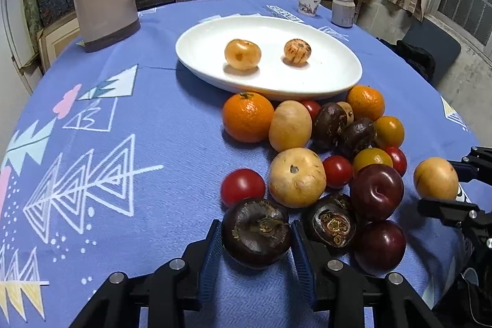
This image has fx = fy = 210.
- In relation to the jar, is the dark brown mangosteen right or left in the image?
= left
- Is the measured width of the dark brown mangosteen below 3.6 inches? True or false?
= True
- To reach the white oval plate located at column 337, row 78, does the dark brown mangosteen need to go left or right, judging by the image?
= right
